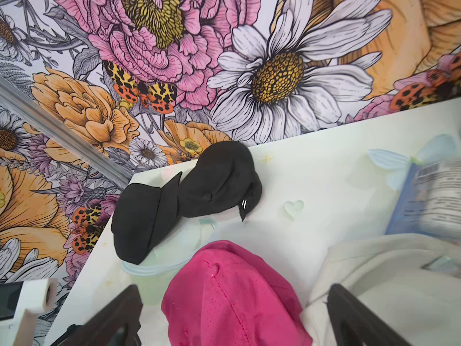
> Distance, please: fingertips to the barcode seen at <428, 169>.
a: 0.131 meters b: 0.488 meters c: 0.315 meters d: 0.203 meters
c
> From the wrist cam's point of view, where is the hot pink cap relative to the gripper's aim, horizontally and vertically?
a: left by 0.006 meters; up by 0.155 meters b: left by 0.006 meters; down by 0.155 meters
b
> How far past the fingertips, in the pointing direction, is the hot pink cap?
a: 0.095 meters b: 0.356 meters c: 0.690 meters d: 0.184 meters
a
